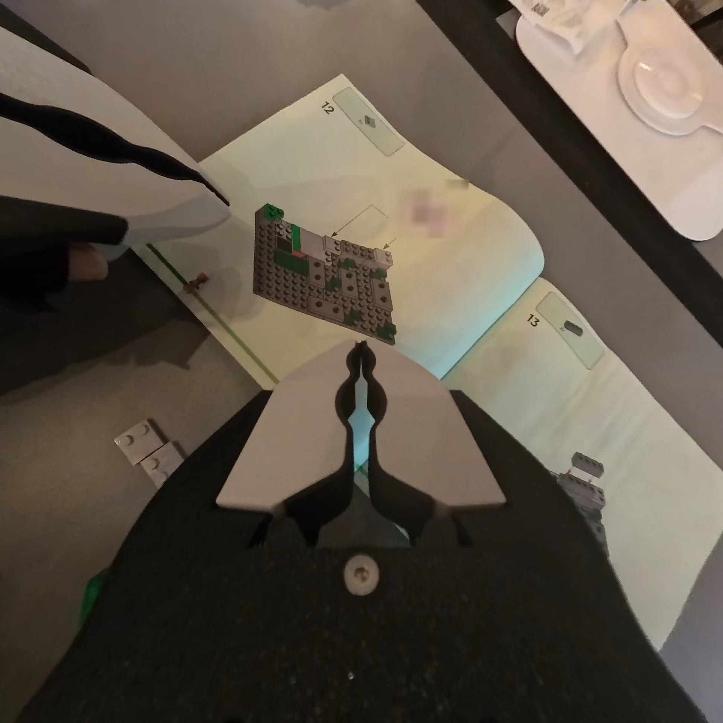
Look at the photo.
viewer distance to the open instruction booklet located at [449, 250] ... 6.9 inches
dist point [339, 316] to the open instruction booklet located at [449, 250] ... 2.9 inches
point [339, 316] z-depth ... 6.4 inches
camera range to point [81, 177] ... 3.9 inches
